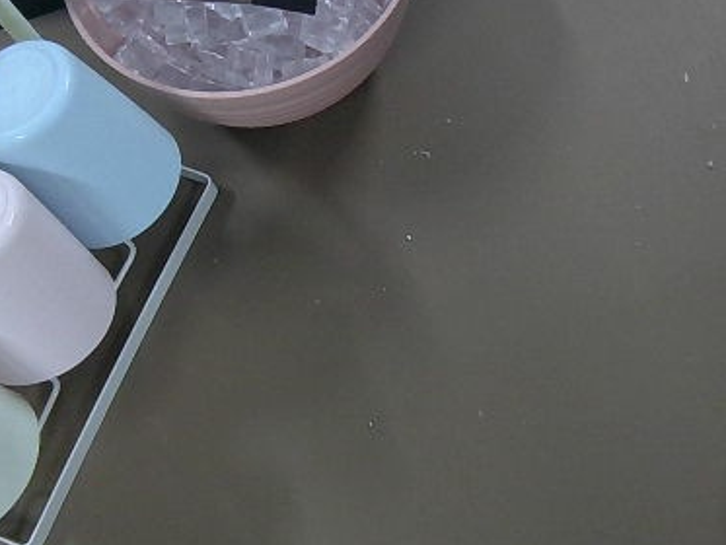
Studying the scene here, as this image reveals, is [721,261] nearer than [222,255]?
Yes

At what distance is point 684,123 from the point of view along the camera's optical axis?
52.1 centimetres

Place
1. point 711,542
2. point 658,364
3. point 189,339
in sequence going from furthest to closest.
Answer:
1. point 189,339
2. point 658,364
3. point 711,542

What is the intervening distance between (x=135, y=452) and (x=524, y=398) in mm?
210

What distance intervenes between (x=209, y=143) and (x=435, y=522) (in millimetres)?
261

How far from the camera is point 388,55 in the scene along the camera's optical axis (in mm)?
561

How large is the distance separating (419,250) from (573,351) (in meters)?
0.103

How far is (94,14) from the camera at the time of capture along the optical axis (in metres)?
0.509

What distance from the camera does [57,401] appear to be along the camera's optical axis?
50.4 centimetres

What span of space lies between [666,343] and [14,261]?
0.324 metres

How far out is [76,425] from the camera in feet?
1.638

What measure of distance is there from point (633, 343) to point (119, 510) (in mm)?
287

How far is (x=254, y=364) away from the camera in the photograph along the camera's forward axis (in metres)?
0.503

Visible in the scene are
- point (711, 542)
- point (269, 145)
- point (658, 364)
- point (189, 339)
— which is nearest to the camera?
point (711, 542)

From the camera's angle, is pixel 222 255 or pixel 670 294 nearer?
pixel 670 294

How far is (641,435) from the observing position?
1.521 feet

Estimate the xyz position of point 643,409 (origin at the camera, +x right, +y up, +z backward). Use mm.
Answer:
(147, -72, -468)

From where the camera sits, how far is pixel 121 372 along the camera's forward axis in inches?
19.97

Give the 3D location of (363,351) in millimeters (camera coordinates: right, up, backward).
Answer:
(0, -43, -498)

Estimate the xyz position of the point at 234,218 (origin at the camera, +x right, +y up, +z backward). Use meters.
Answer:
(-0.075, 0.031, -0.535)

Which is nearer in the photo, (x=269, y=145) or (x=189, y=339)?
(x=189, y=339)

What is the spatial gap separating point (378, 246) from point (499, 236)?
6.9cm

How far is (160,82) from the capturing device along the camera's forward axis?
508 millimetres
